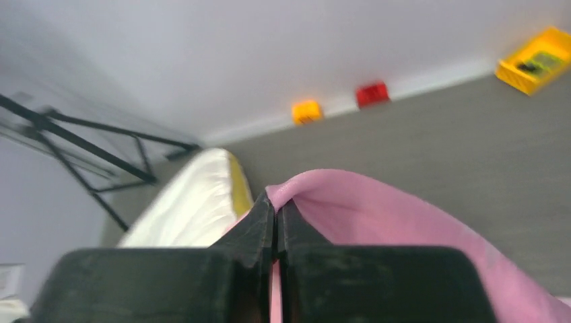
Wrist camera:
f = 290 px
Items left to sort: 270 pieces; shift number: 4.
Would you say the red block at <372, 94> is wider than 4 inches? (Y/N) N
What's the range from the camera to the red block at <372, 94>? 22.8 inches
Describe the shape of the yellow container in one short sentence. The yellow container is roughly rectangular.
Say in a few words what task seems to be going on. handling a pink cloth
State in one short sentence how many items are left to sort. There are 270 pieces left to sort.
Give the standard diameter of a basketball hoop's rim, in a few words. 18 inches (about 46 cm)
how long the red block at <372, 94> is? 2.5 inches
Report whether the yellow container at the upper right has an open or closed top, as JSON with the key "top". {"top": "open"}
